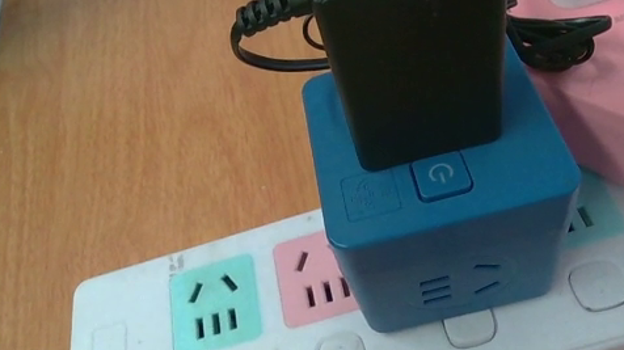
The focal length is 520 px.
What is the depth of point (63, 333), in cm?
23.4
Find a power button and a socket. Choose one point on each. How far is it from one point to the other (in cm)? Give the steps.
Power button: pixel (441, 176), depth ≈ 12.1 cm
Socket: pixel (216, 313), depth ≈ 18.6 cm
Difference in the image plane ≈ 8.0 cm
Depth difference = 18.6 - 12.1 = 6.5 cm
Total distance = √(difference in the image plane² + depth difference²) = √(8.0² + 6.5²) = 10.3 cm
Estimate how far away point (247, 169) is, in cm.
25.5
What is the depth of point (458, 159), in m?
0.122
